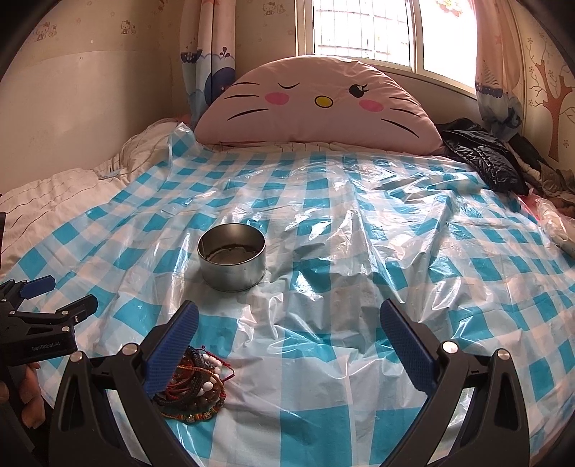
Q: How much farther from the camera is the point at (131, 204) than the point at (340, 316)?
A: Close to 22.7 centimeters.
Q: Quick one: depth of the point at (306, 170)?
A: Its depth is about 65.1 centimeters.
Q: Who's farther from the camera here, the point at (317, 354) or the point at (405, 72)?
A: The point at (405, 72) lies farther out.
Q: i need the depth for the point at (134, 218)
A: Maybe 40.9 centimeters.
